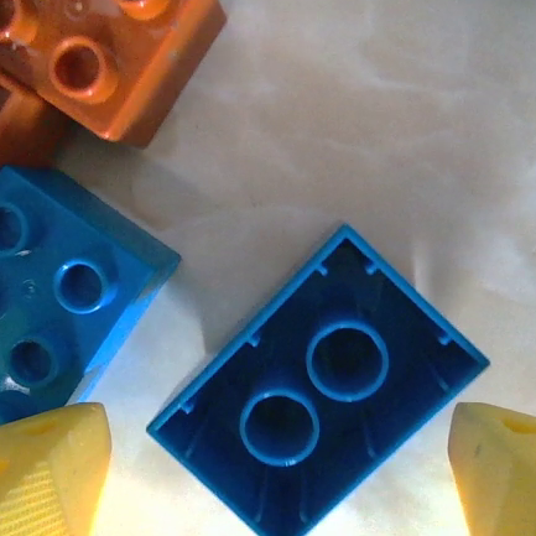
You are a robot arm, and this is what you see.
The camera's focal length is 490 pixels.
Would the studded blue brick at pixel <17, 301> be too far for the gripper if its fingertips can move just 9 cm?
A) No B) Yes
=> A
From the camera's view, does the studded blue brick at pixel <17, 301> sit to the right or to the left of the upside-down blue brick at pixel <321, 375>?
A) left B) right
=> A
